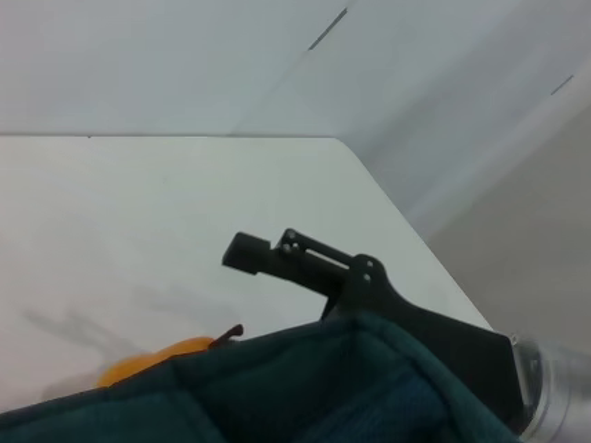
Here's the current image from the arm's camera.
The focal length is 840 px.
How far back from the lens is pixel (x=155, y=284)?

52 cm.

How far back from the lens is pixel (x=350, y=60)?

73 cm.

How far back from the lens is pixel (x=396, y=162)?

110 cm.

